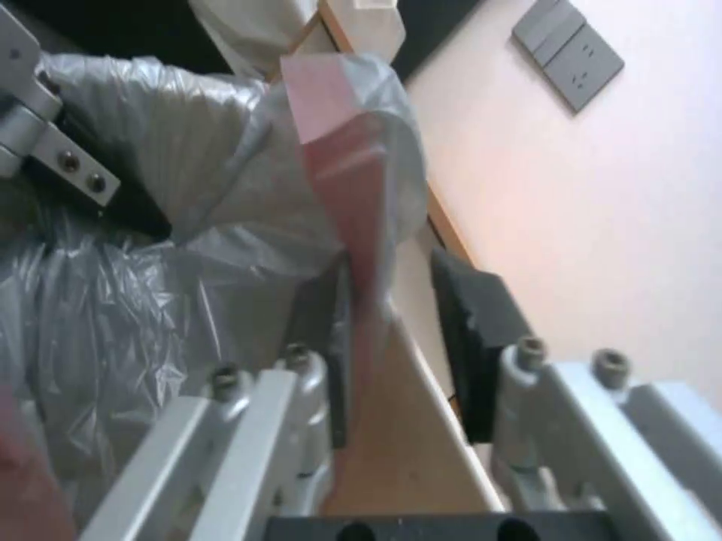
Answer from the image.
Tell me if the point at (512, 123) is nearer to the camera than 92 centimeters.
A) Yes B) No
A) Yes
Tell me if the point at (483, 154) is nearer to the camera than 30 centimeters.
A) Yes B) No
B) No
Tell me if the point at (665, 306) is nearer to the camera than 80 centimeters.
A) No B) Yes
B) Yes
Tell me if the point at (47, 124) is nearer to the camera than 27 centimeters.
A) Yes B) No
A) Yes
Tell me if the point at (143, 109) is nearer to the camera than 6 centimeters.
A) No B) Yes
A) No
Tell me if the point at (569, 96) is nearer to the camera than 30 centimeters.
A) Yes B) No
B) No
